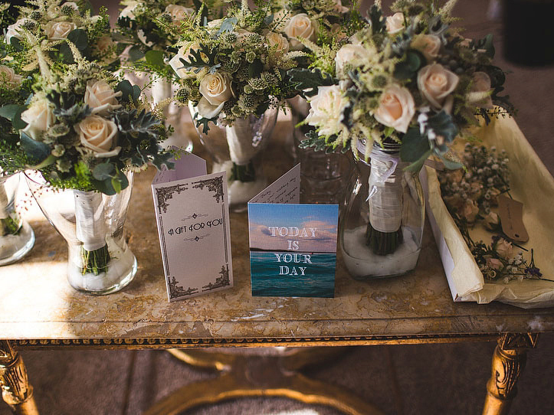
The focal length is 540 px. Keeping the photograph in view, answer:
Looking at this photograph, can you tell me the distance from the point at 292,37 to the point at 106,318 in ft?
2.36

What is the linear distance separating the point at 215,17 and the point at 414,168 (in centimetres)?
75

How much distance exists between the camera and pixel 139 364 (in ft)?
5.88

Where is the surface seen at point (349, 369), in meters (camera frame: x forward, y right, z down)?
(1.79, 0.24, 0.53)

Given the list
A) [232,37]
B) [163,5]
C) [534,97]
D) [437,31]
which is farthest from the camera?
[534,97]

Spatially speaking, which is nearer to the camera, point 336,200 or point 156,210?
point 156,210

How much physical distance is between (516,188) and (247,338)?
0.79m

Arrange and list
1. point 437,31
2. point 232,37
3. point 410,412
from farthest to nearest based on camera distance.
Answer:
point 410,412 > point 232,37 > point 437,31

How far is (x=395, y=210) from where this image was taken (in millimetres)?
1089

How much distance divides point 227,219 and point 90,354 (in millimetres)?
1038

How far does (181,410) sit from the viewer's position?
160 cm

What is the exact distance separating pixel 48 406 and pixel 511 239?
1.42m

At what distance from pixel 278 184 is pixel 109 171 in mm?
352

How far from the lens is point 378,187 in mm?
1072

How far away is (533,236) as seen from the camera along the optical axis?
1261 millimetres

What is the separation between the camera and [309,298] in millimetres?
1138

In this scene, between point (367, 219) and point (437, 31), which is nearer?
point (437, 31)

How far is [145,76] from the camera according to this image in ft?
5.02

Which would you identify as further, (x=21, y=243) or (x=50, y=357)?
(x=50, y=357)

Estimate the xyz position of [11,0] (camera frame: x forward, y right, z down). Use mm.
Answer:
(2734, -1381, -1081)

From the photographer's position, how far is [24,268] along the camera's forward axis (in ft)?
3.97

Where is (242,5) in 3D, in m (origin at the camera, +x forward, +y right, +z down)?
(1.13, -0.07, -0.43)

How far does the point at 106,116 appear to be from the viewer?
913mm
